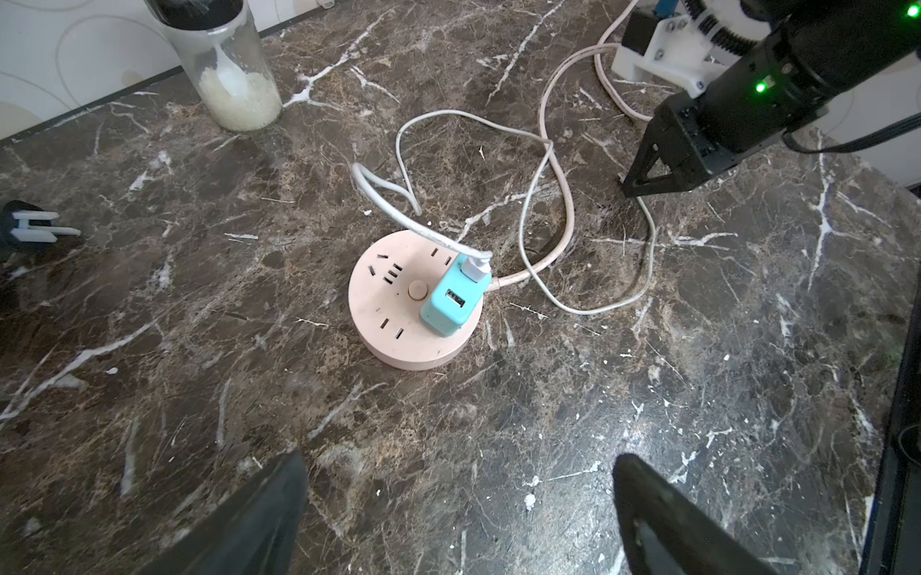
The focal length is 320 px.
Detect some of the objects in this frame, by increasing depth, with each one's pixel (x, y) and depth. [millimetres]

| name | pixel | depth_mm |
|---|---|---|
| blue usb charger | [456, 296] | 194 |
| pink round power strip | [390, 284] | 241 |
| glass jar | [226, 63] | 260 |

